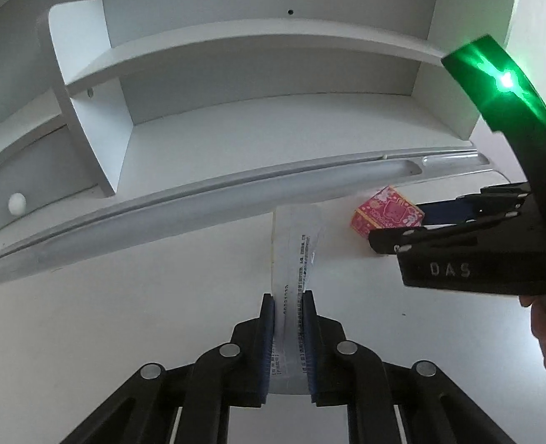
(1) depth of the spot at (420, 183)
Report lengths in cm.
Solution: 23.7
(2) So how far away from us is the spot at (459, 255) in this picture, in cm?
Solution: 8.2
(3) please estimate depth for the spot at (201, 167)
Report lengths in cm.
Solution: 24.5
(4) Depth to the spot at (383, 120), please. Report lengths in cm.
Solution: 31.8
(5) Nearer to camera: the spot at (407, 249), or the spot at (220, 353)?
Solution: spot at (220, 353)
